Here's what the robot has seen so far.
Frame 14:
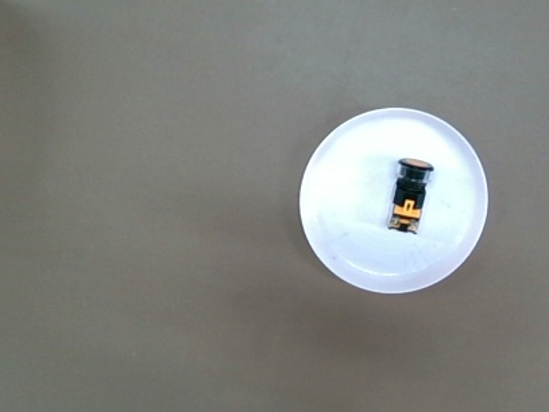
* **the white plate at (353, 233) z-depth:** 0.533m.
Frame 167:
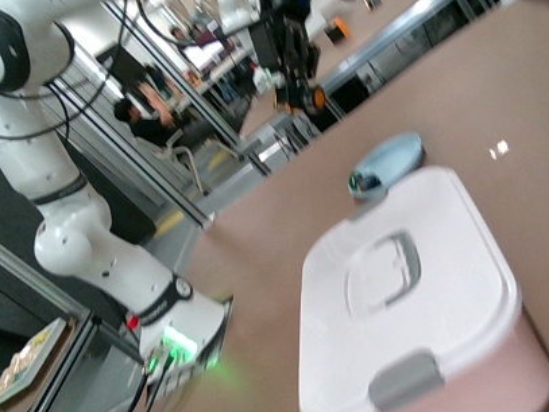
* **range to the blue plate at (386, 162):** 1.120m.
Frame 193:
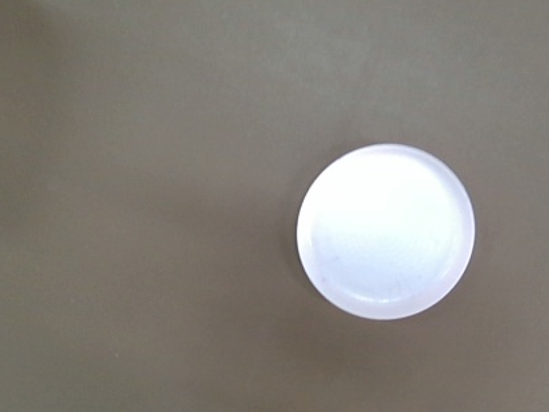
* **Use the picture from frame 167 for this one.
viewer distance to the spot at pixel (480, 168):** 0.870m.
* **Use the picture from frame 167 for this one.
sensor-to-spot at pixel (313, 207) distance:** 1.251m.
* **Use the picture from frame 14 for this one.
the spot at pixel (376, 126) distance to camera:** 0.511m.
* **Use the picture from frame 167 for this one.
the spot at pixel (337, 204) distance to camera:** 1.171m.
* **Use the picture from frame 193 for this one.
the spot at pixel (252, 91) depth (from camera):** 0.553m.
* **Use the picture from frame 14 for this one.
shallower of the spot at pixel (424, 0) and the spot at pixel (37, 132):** The spot at pixel (424, 0).
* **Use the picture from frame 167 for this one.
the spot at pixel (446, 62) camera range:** 1.350m.
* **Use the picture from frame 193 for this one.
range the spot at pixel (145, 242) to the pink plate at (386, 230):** 0.263m.
